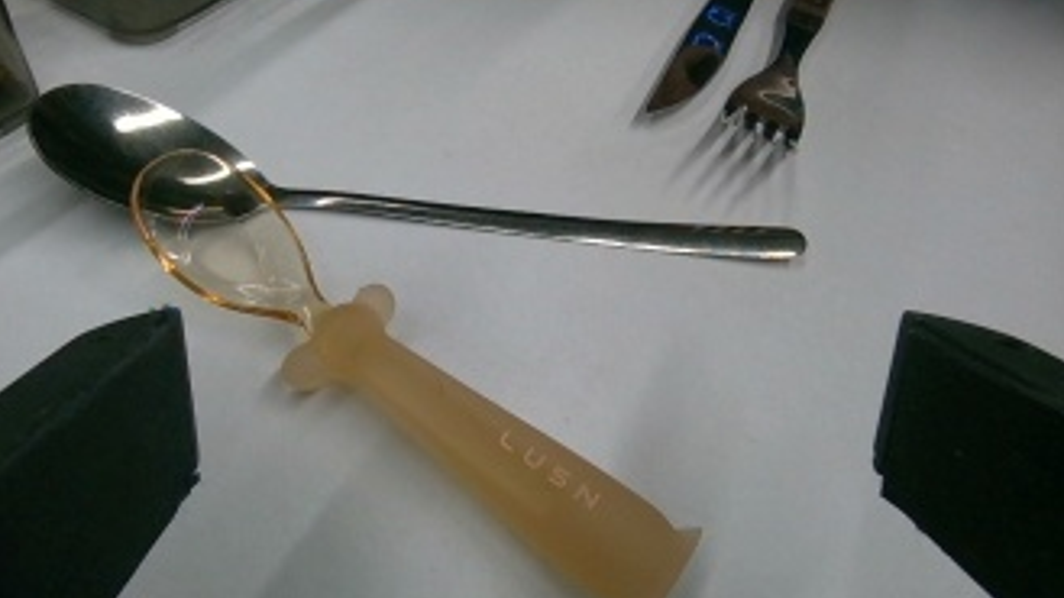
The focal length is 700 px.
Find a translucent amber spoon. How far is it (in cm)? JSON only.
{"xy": [593, 528], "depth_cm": 11.4}
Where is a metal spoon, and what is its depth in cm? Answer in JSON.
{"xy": [101, 130], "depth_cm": 15.0}
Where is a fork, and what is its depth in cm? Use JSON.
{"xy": [764, 105], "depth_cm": 22.0}
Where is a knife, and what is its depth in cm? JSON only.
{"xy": [696, 56], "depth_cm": 23.0}
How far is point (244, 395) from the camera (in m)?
0.14
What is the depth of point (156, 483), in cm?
7.3
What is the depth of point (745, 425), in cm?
15.0
